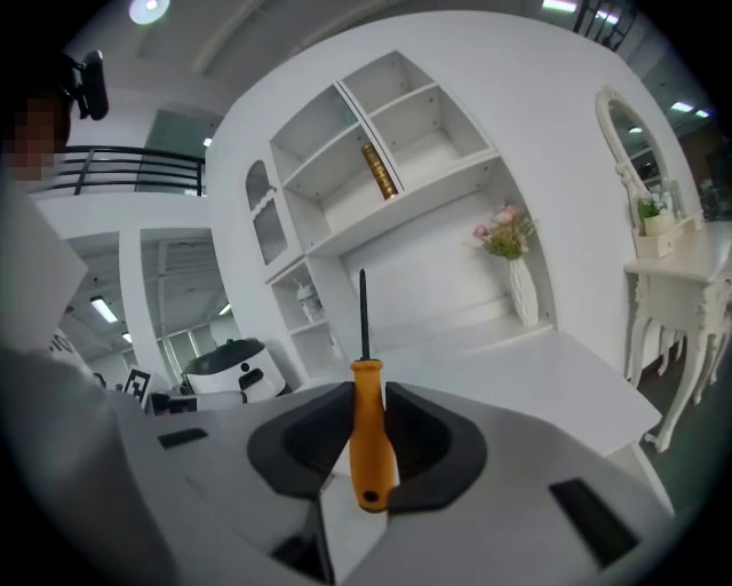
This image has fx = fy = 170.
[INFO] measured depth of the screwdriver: 3.7 inches
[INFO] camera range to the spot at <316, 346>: 33.7 inches
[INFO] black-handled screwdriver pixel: not in view
